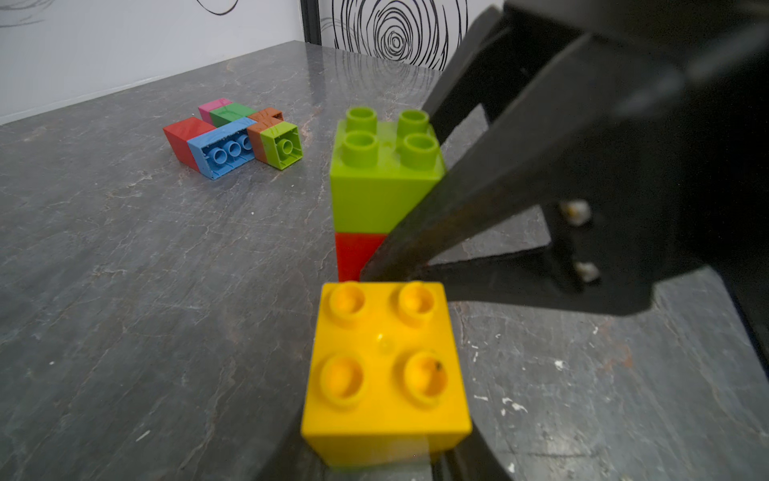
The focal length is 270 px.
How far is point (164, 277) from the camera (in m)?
0.183
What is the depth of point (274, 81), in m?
0.446
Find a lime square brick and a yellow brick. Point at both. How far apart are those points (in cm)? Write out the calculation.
Lime square brick: pixel (388, 166), depth ~ 7.3 cm
Yellow brick: pixel (385, 403), depth ~ 5.4 cm
Offset in the image plane ~ 4.9 cm
Depth offset = 7.3 - 5.4 = 1.9 cm
Straight-line distance = sqrt(offset in the image plane**2 + depth offset**2) = sqrt(4.9**2 + 1.9**2) = 5.3 cm
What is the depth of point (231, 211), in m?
0.230
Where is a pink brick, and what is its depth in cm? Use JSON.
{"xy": [212, 106], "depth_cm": 29.4}
